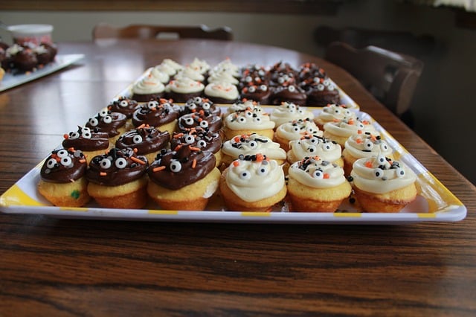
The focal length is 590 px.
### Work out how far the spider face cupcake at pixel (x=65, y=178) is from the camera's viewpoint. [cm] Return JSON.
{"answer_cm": 40.3}

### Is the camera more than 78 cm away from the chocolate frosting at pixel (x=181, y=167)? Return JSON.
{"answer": false}

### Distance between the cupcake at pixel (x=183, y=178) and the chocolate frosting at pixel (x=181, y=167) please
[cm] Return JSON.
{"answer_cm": 0.9}

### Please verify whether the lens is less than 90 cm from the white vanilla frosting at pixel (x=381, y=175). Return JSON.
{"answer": true}

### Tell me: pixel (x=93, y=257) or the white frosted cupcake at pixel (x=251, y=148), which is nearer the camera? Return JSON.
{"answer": "pixel (x=93, y=257)"}

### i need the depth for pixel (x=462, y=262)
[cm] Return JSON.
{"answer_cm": 36.2}

